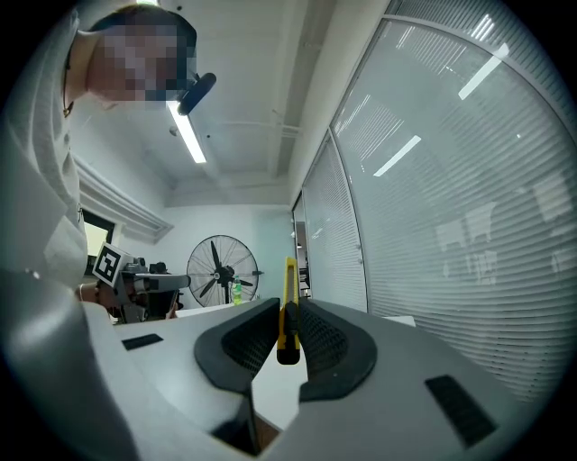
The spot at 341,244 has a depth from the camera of 1.129 m.
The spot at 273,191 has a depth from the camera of 3.333 m.
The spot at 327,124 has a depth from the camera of 1.214 m.
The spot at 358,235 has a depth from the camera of 0.884 m.
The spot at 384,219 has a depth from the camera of 0.667 m.
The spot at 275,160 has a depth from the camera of 3.009 m.
